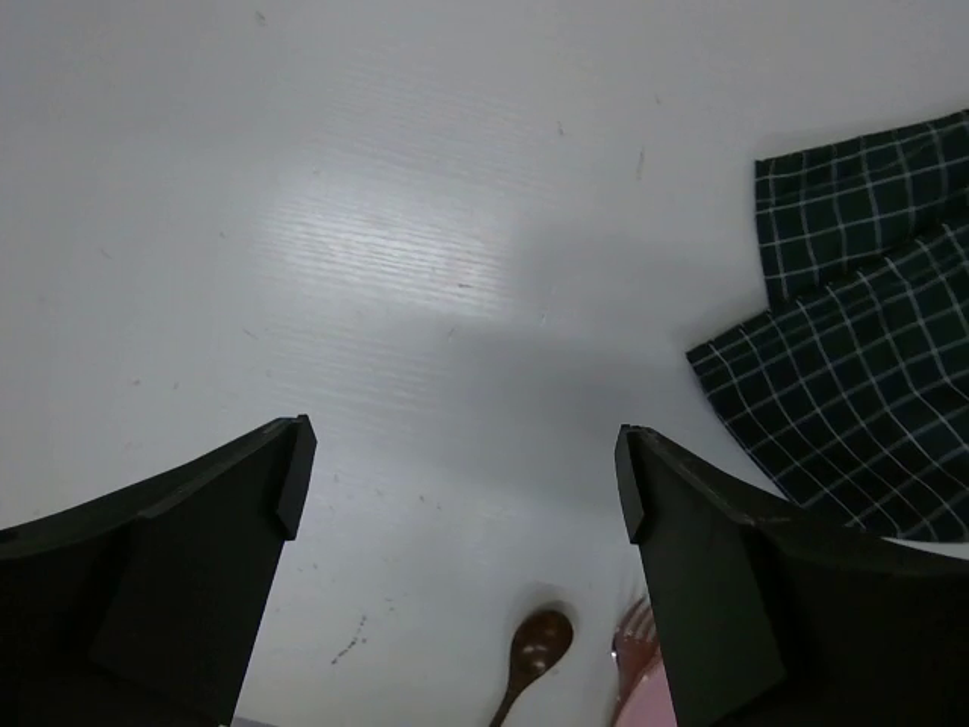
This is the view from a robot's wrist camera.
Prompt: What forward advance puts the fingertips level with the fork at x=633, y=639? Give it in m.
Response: 0.017

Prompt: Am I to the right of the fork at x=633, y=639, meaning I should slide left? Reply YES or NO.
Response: NO.

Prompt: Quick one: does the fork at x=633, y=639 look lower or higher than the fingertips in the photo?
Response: Lower.

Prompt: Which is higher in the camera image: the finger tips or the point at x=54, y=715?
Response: The finger tips.

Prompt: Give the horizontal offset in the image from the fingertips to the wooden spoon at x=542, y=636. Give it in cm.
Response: right by 3.9

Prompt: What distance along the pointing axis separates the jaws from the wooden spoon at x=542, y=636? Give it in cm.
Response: 1.4

